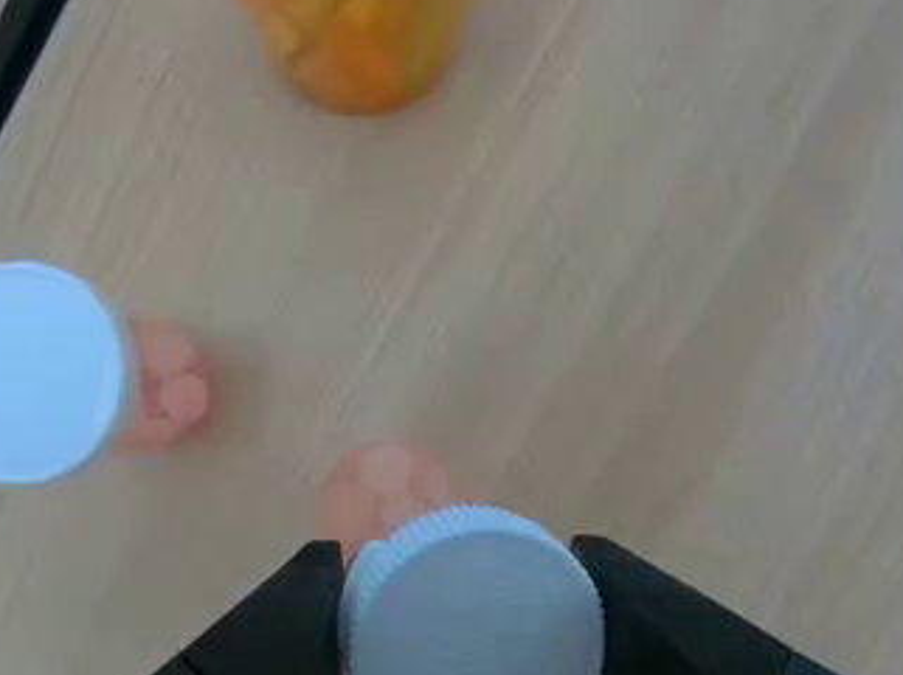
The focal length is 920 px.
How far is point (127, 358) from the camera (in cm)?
10.6
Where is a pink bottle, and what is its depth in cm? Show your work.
Location: (23, 372)
Endpoints: (8, 482), (102, 296)
Size in the image = sqrt((102 - 8)**2 + (482 - 296)**2) = 208 px
True size ~ 2.4 cm
Distance = focal length * true size / size in the image = 920 * 2.4 / 208 = 10.6 cm
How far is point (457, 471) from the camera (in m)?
0.163
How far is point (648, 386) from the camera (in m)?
0.162
